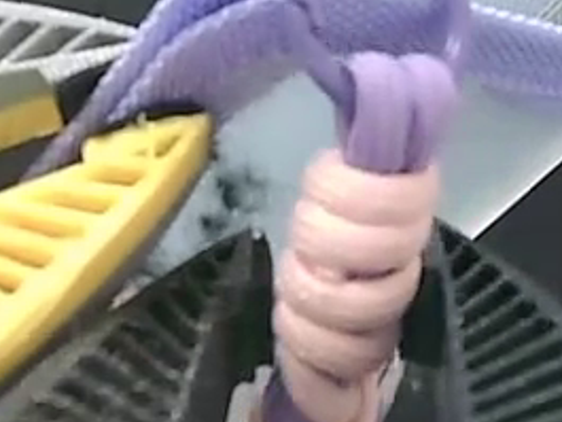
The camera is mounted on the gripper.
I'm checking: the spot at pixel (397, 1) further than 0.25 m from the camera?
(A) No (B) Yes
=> A
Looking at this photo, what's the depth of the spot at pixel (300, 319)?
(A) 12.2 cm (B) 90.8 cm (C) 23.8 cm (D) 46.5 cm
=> A
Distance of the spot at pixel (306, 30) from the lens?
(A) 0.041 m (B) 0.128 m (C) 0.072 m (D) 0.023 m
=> B
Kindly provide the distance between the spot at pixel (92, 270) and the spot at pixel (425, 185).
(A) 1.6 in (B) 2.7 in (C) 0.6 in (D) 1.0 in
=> A
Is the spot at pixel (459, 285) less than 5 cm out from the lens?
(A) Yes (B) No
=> B
